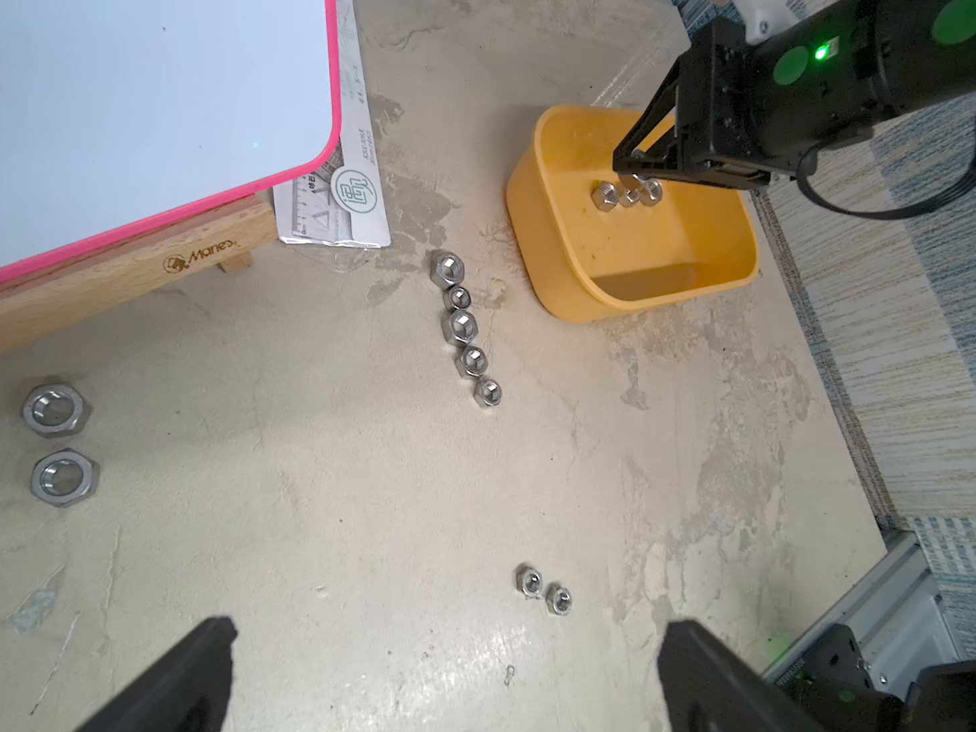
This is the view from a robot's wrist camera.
Operator: To centre the wooden stand located at (144, 261) in the shot, which way should the camera pan, left or right?
Robot: Left
Operator: If arms enter from the left and right edges of the photo and the nearer arm always does the grasp, should the right arm take the wooden stand located at (144, 261)?
Robot: No
